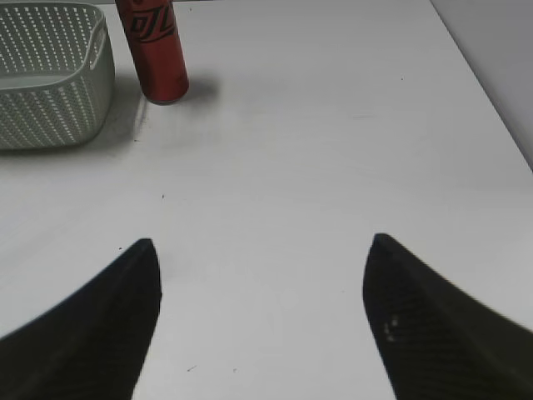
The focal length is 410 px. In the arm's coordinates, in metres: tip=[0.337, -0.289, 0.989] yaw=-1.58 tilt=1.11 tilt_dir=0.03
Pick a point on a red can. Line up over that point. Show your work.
Red can: pixel (154, 49)
Going straight down, the gripper lands: below the picture
Error right in the picture: about -0.129 m
Error up in the picture: about 0.360 m
Picture right, in the arm's axes = (cos(yaw), sin(yaw)) = (cos(-1.58), sin(-1.58)) = (-0.009, -1.000)
Picture up, in the arm's axes = (-sin(yaw), cos(yaw)) = (1.000, -0.009)
Move = error right * picture right + error up * picture up = -0.129 * (-0.009, -1.000) + 0.360 * (1.000, -0.009) = (0.361, 0.126) m
New position = tip + move = (0.337, -0.289) + (0.361, 0.126) = (0.698, -0.163) m
Length of the move = sqrt(0.361^2 + 0.126^2) = 0.382 m
Lined up before moving (within 0.02 m)? 0.382 >= 0.02, so no
